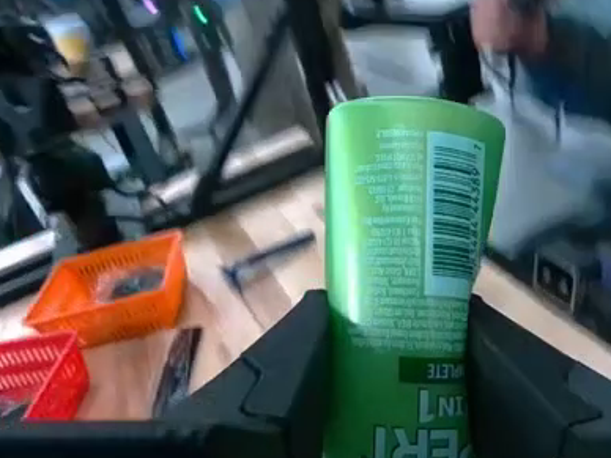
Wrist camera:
Quick one: point column 99, row 413 or point column 597, row 358, which is farther out from the camera?
Answer:
Point column 99, row 413.
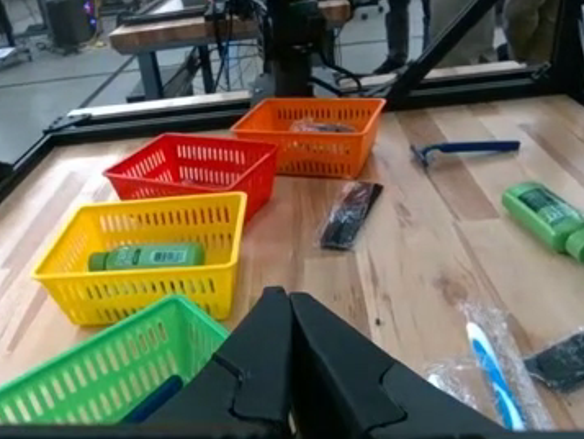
Quick one: point column 298, row 213 or point column 365, row 313, which is farther out from the camera?
Answer:
Point column 298, row 213.
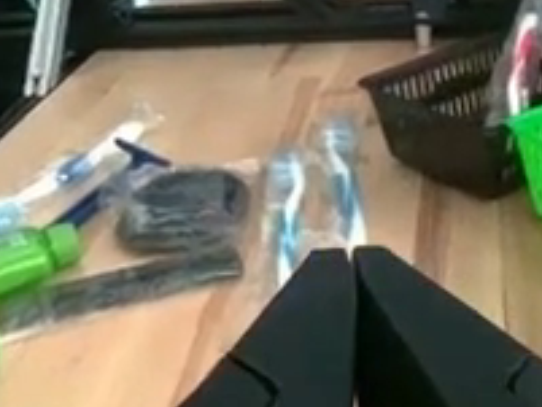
Quick one: point column 357, row 208 or point column 217, row 63, which is farther out from the camera?
Answer:
Point column 217, row 63.
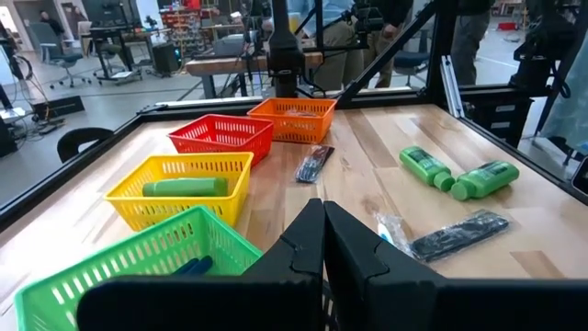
Quick one: point column 571, row 207 or point column 160, row 248, which is farther out from the camera?
Answer:
Point column 571, row 207.
